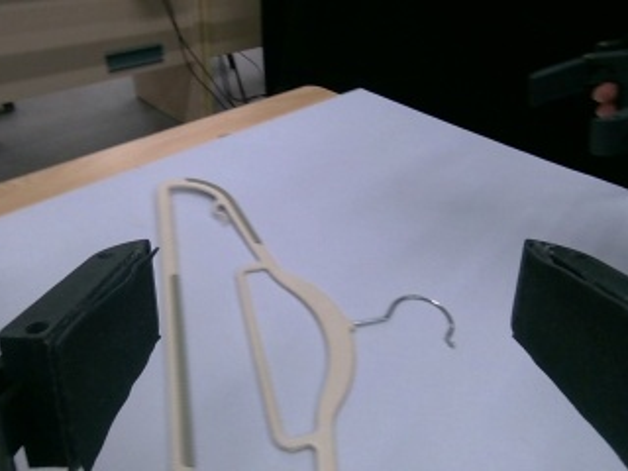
Query: Is point (275, 48) in front of point (487, 201), as seen from the camera?
Result: No.
Query: Report the depth value at point (177, 271).
Result: 34.0 cm.
Query: At what distance from the camera does point (195, 134) appear?
Result: 56.4 cm.
Query: Checking: how far is point (373, 224) from my camera right now?
Result: 41.5 cm.
Query: Say whether point (473, 191) sits closer to the lens than point (152, 358) does.
Result: No.
Query: Now find how far point (373, 224) is from point (152, 358).
Result: 23.4 cm.
